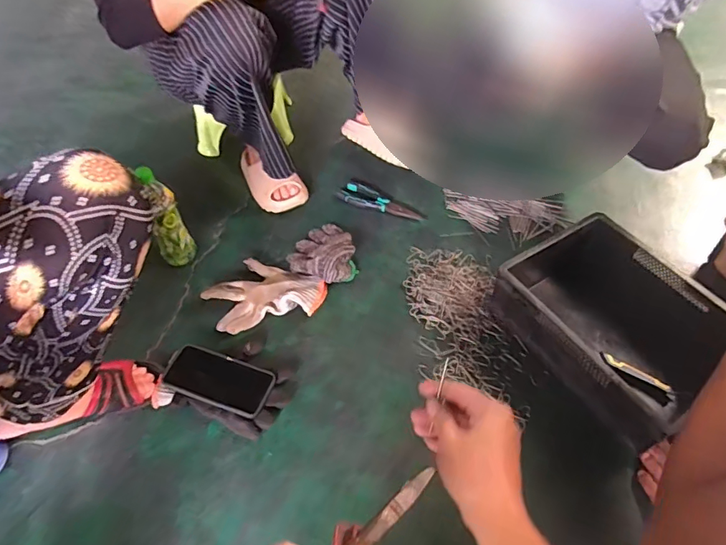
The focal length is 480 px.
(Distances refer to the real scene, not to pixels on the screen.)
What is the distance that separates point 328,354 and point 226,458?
8.96 inches

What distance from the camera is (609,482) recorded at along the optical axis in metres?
0.684

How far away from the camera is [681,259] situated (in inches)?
37.67

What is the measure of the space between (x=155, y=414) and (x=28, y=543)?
0.722 feet

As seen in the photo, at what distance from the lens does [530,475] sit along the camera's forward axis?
0.741 meters

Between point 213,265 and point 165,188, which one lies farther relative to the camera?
point 213,265

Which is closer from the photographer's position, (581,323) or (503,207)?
(581,323)

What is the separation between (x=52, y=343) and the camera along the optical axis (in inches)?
24.33

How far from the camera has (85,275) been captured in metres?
0.562

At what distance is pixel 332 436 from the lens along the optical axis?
0.754 metres

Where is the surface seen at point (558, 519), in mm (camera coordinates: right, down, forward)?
(280, 355, 696)

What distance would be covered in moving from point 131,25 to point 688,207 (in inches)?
45.47

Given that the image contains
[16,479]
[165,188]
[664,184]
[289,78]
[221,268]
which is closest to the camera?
[16,479]

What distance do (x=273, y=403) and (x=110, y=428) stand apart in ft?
0.829

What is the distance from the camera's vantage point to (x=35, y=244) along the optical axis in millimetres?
526

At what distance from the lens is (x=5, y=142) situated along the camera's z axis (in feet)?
4.312

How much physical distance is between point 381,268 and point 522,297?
0.911 feet

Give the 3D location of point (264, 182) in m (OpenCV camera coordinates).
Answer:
(-0.211, -0.193, 1.038)

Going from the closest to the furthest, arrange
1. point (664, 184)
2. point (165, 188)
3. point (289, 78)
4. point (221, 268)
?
point (165, 188), point (221, 268), point (664, 184), point (289, 78)

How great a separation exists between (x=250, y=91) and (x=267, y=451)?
0.572m

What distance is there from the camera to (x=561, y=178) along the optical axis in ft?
3.452

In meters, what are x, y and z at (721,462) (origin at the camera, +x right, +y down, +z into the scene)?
(0.276, 0.146, 0.373)

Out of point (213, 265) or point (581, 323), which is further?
point (213, 265)
